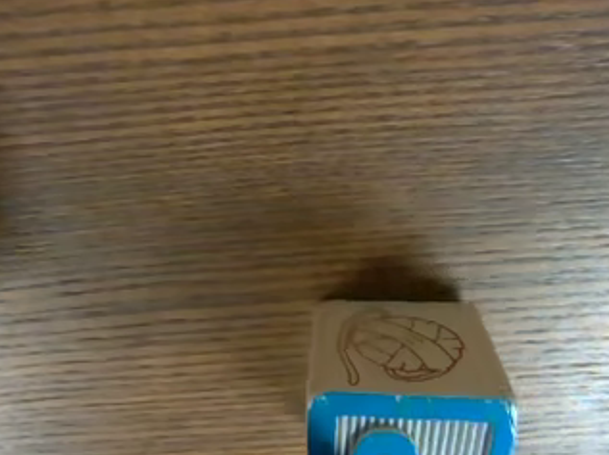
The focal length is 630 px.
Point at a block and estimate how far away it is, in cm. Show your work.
Location: (410, 409)
Opposite edges: (309, 422), (514, 428)
Size in pixels = √((514 − 309)² + (428 − 422)²) = 205 px
Real size ≈ 3.1 cm
Distance from the camera = focal length × real size / size in pixels = 630 × 3.1 / 205 = 9.5 cm
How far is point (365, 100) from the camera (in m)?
0.100
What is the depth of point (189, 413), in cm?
12.6
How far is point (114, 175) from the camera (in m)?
0.104
